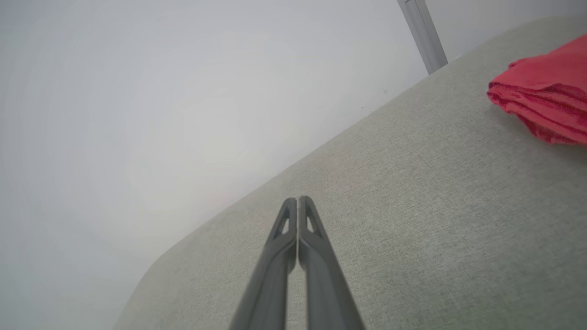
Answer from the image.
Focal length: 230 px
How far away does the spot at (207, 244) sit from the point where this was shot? 44.6 centimeters
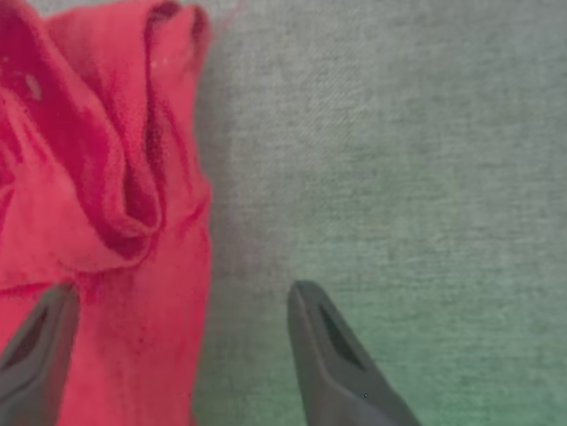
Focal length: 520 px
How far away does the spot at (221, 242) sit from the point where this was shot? 11.8 centimeters
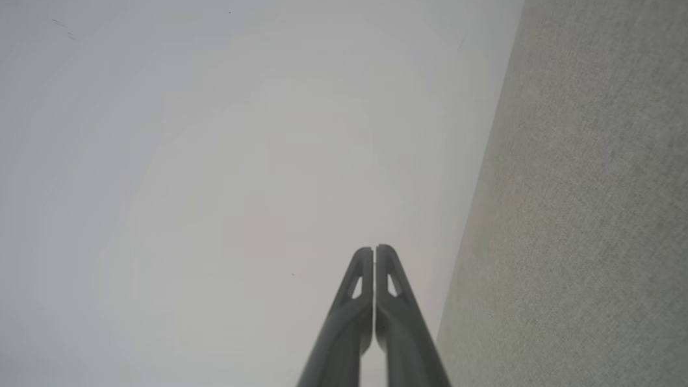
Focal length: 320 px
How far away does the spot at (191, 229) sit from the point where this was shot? 61.1 centimeters
